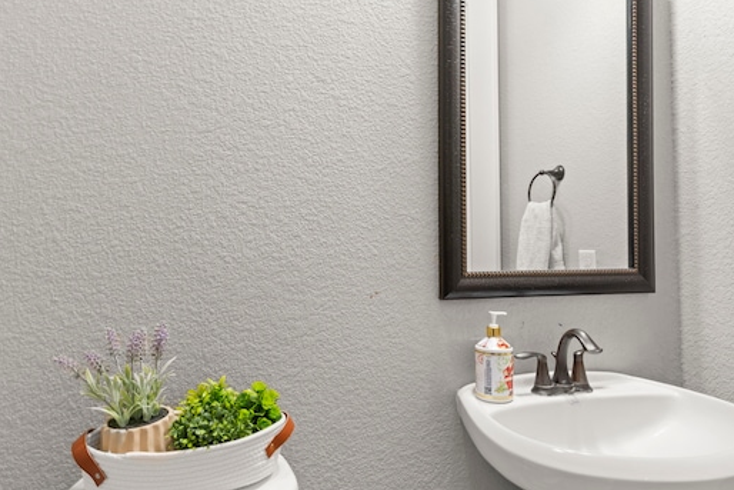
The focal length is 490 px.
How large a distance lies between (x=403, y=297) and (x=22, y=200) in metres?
0.79

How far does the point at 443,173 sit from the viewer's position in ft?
3.72

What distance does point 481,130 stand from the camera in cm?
117

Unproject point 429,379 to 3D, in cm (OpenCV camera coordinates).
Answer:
(14, 31, 114)

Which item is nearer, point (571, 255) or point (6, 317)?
point (6, 317)

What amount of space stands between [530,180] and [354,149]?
1.44 feet

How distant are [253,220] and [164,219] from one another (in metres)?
0.18

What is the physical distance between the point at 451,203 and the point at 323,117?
13.7 inches

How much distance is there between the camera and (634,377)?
1246 millimetres

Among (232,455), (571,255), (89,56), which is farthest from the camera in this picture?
(571,255)

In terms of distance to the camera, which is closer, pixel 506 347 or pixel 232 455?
pixel 232 455

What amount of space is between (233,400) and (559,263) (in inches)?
32.7

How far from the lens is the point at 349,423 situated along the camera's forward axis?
42.8 inches

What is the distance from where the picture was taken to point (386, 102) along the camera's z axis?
1.12m

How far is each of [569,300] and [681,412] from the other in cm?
33

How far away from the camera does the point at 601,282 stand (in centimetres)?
124

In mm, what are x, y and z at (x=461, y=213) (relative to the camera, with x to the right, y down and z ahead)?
(217, -73, 1143)

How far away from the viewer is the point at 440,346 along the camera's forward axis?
3.76 feet

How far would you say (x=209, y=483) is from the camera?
766mm

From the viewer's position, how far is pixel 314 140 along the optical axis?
3.53 feet

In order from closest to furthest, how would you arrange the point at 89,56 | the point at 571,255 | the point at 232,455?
the point at 232,455 < the point at 89,56 < the point at 571,255

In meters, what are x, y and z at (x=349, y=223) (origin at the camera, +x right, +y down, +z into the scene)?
(-0.04, -0.05, 1.09)
